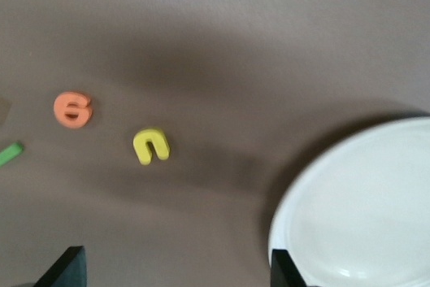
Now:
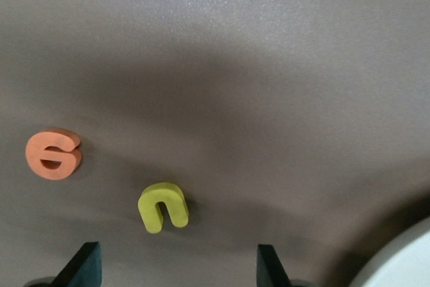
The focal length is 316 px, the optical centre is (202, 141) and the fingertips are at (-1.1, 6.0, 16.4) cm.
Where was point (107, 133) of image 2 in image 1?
[110, 93]
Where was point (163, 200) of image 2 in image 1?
[151, 140]
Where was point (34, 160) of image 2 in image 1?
[59, 114]
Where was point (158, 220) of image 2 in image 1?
[148, 154]
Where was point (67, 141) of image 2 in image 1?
[81, 100]
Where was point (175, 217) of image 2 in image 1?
[159, 153]
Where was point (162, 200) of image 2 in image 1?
[150, 140]
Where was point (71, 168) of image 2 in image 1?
[85, 119]
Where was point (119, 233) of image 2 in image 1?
[120, 166]
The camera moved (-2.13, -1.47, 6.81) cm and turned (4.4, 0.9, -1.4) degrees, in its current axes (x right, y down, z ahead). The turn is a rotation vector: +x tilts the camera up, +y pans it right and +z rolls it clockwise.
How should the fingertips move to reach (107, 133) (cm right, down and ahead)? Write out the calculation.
Match in image 1: (110, 93)
Lens distortion: small
With the camera's turn undone = (110, 93) rotated by (-4.4, -0.9, 1.4) degrees = (106, 115)
Parallax in y = 115 - 133 = -18 px
Pixels from centre = 115 - 141 = -26 px
Depth = (focal length * move down - pixels from centre * move ahead) / parallax = (316 * (-1.47) - (-26) * 6.81) / (-18) = (-464.52 - (-177.06)) / (-18) = -287.46 / (-18) = 16.0 cm
Right of the camera = (x - centre x) * depth / focal length = (107 - 202) * 16.0 / 316 = -4.8 cm
Down from the camera = (y - centre y) * depth / focal length = (133 - 141) * 16.0 / 316 = -0.4 cm
From the fingertips = (right, down, depth) - fingertips = (-4.8, -0.4, 16.0) - (-1.1, 6.0, 16.4) = (-3.7, -6.4, -0.4) cm
Between the fingers? no
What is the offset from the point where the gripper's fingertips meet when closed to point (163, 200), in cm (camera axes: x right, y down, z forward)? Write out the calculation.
Match in image 1: (151, 140)
Lens distortion: small
With the camera's turn undone = (151, 140) rotated by (-4.4, -0.9, 1.4) degrees = (145, 163)
Parallax in y = 163 - 200 = -37 px
Pixels from centre = 163 - 141 = 22 px
Depth = (focal length * move down - pixels from centre * move ahead) / parallax = (316 * (-1.47) - 22 * 6.81) / (-37) = (-464.52 - 149.82) / (-37) = -614.34 / (-37) = 16.6 cm
Right of the camera = (x - centre x) * depth / focal length = (163 - 202) * 16.6 / 316 = -2.0 cm
Down from the camera = (y - centre y) * depth / focal length = (200 - 141) * 16.6 / 316 = 3.1 cm
From the fingertips = (right, down, depth) - fingertips = (-2.0, 3.1, 16.6) - (-1.1, 6.0, 16.4) = (-0.9, -2.9, 0.2) cm
Between the fingers? no
